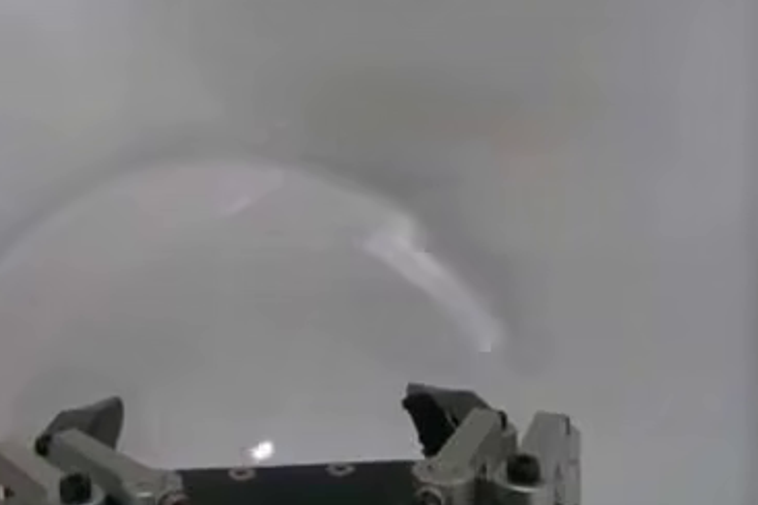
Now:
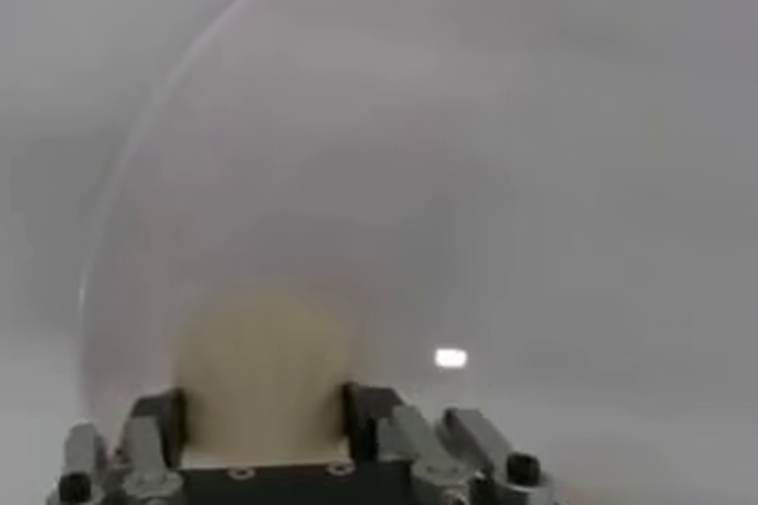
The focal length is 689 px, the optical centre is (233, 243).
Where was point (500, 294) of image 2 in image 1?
[240, 395]
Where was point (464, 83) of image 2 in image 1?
[206, 249]
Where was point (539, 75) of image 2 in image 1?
[256, 242]
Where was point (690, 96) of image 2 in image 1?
[354, 253]
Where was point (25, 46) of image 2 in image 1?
out of view
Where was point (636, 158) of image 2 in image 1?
[324, 296]
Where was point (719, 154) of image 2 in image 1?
[375, 291]
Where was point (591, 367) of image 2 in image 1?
[306, 443]
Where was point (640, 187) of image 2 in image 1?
[328, 315]
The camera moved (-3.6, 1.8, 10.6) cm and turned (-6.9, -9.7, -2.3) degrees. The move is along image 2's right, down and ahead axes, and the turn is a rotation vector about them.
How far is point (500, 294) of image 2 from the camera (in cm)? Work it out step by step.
In image 1: (240, 395)
Lens distortion: small
Corrected for the turn = (240, 395) rotated by (6.9, 9.7, 2.3) degrees = (352, 314)
Parallax in x = 352 − 500 = -148 px
Pixels from centre = 352 − 233 = 119 px
Depth = (focal length × move right − pixels from centre × move ahead) ÷ parallax = (689 × (-3.6) − 119 × 10.6) ÷ (-148) = (-2480.4 − 1261.4) ÷ (-148) = -3741.8 ÷ (-148) = 25.3 cm
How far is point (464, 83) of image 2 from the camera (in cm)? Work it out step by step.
In image 1: (206, 249)
Lens distortion: small
Corrected for the turn = (206, 249) rotated by (6.9, 9.7, 2.3) degrees = (325, 167)
Parallax in x = 325 − 464 = -139 px
Pixels from centre = 325 − 233 = 92 px
Depth = (focal length × move right − pixels from centre × move ahead) ÷ parallax = (689 × (-3.6) − 92 × 10.6) ÷ (-139) = (-2480.4 − 975.2) ÷ (-139) = -3455.6 ÷ (-139) = 24.9 cm
